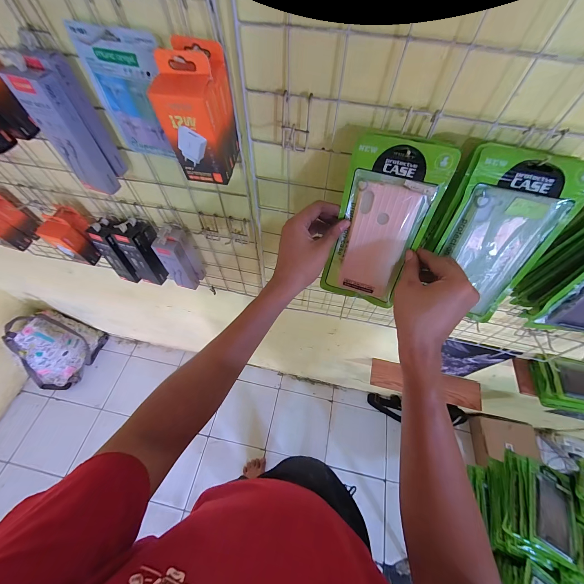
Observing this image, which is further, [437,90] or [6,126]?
[6,126]

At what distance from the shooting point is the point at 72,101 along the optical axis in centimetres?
32.4

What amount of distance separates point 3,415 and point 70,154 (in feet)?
5.27

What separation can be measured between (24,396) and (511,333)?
204.3 cm

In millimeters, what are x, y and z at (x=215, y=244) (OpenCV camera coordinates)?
(-172, -107, 575)

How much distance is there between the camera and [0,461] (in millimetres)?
1149

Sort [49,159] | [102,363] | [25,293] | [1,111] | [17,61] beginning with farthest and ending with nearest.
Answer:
[102,363] → [25,293] → [49,159] → [1,111] → [17,61]

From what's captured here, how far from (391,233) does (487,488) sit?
3.202ft

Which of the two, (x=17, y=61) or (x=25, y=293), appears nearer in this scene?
(x=17, y=61)

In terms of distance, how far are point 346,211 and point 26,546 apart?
41.4cm

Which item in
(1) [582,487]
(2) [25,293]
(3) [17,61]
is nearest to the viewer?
(3) [17,61]

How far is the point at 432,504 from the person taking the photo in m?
0.27

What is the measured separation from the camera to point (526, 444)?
47.08 inches

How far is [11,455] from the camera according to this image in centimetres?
117.4

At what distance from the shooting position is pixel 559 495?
27.04 inches

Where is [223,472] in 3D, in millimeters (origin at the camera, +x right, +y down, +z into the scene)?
(-326, 855, 1217)

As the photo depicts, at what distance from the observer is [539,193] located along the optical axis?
0.885 feet

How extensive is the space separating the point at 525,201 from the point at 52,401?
6.230 feet

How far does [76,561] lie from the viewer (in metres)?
0.18

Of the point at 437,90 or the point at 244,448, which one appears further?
the point at 244,448

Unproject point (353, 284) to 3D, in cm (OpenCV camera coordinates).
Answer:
(9.0, -1.2, 37.6)

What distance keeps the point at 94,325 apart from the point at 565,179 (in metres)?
1.87

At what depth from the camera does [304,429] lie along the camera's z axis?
4.287 ft
